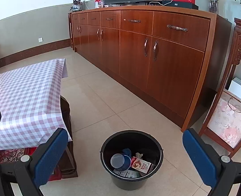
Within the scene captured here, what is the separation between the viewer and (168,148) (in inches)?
30.57

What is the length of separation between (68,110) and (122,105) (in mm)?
434

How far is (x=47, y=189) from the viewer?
0.533m

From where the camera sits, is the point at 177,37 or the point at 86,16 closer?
the point at 177,37

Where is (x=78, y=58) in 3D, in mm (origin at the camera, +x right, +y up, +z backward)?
(-685, 634, -2092)

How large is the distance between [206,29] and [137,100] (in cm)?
81.5

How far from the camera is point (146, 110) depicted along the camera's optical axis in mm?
1077

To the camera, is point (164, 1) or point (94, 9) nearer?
point (164, 1)

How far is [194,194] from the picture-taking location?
0.508 m

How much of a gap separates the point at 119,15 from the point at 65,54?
169.7 cm

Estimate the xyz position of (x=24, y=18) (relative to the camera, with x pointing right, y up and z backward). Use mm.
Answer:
(-1948, 1535, -1876)

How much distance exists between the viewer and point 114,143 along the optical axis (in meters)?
0.598

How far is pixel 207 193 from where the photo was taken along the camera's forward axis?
49.1 cm

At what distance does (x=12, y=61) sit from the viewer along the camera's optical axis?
2162 mm

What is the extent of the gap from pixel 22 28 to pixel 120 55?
2338mm

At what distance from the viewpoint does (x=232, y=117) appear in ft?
1.905

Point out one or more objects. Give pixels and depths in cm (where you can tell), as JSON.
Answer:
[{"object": "black bucket", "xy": [131, 178], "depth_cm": 41.2}, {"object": "red snack packet", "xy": [141, 164], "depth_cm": 53.7}, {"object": "clear plastic cup", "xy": [118, 161]}, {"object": "long wooden sideboard", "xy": [145, 51], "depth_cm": 93.3}]

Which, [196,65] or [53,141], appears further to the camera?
[196,65]
